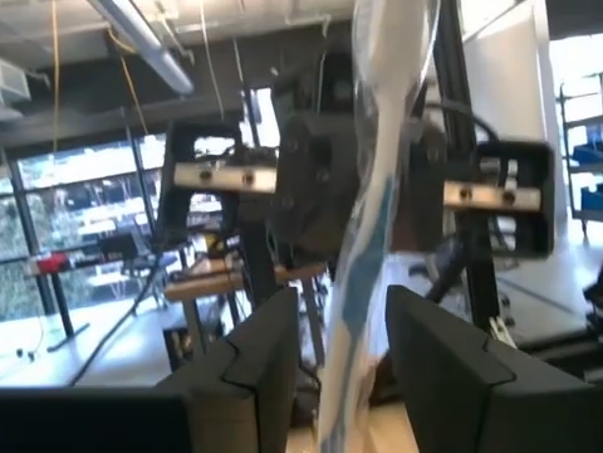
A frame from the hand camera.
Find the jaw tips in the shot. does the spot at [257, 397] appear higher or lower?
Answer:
lower
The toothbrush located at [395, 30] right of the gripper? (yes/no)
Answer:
yes
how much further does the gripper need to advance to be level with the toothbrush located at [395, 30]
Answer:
around 12 mm
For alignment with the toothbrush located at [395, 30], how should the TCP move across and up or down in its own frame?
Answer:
11 mm to the right / 67 mm up
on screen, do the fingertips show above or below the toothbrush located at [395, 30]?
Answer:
below
